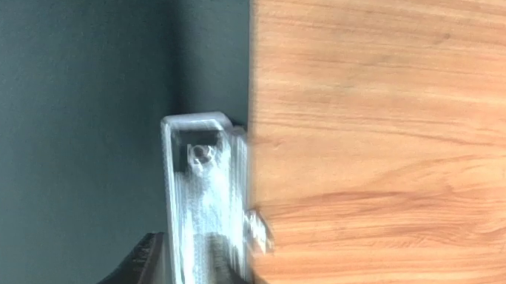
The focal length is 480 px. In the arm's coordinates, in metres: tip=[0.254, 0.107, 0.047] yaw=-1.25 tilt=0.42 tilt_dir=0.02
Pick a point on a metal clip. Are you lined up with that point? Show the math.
Metal clip: pixel (202, 140)
Where the gripper would land: (173, 200)
Offset right in the picture ≈ 0.011 m
Offset up in the picture ≈ 0.023 m
Picture right, in the arm's axes = (cos(yaw), sin(yaw)) = (cos(-1.25), sin(-1.25)) = (0.315, -0.949)
Picture up, in the arm's axes = (-sin(yaw), cos(yaw)) = (0.949, 0.315)
Move = offset right × picture right + offset up × picture up = 0.011 × (0.315, -0.949) + 0.023 × (0.949, 0.315) = (0.025, -0.003) m
New position = tip + move = (0.254, 0.107) + (0.025, -0.003) = (0.279, 0.104) m
Length of the move = √(0.025² + (-0.003)²) = 0.025 m
Lined up (within 0.02 m)? 0.025 ≥ 0.02, so no
